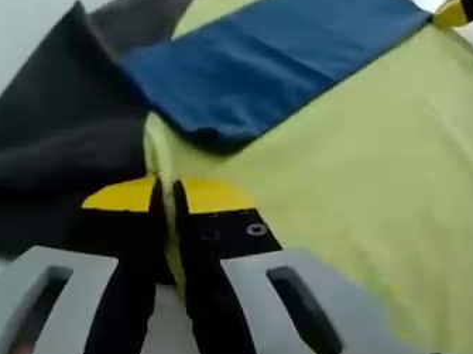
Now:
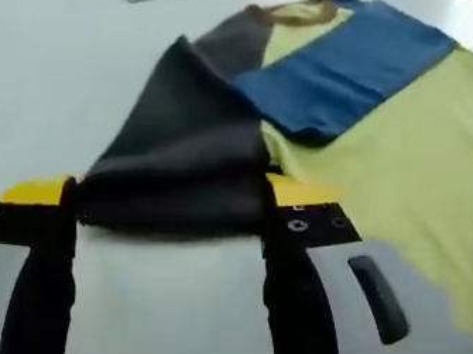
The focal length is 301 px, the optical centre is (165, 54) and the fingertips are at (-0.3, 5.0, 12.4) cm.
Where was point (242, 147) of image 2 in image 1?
[111, 152]
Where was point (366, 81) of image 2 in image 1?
[310, 59]
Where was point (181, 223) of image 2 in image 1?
[24, 244]
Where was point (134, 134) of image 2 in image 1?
out of view
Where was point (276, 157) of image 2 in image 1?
[153, 169]
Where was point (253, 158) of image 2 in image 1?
[121, 169]
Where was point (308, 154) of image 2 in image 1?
[207, 164]
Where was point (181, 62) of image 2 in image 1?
[71, 36]
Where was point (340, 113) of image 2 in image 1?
[266, 105]
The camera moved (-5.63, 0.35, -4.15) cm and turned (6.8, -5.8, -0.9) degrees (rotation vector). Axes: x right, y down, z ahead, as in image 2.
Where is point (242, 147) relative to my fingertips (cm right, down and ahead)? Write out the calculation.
In image 1: (111, 152)
Lens distortion: small
Without the rotation = (111, 152) rotated by (-6.8, 5.8, 0.9) degrees = (138, 191)
Disparity in x = 138 - 242 = -104 px
Pixels from centre = 138 - 165 = -27 px
Depth = (focal length * move right - pixels from centre * move ahead) / disparity = (301 * (-5.63) - (-27) * (-4.15)) / (-104) = (-1694.63 - 112.05) / (-104) = -1806.68 / (-104) = 17.4 cm
Right of the camera ≈ 4.7 cm
Down from the camera ≈ 5.7 cm
Offset = (right, down, depth) - fingertips = (4.7, 5.7, 17.4) - (-0.3, 5.0, 12.4) = (5.0, 0.7, 5.0) cm
Between the fingers? no
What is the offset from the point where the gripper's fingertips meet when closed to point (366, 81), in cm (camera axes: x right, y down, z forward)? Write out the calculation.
In image 1: (310, 59)
Lens distortion: too large to triangulate
Depth by eye ≈ 21.3 cm
Right of the camera ≈ 17.1 cm
Down from the camera ≈ 2.3 cm
Offset = (right, down, depth) - fingertips = (17.1, 2.3, 21.3) - (-0.3, 5.0, 12.4) = (17.4, -2.7, 8.9) cm
Between the fingers? no
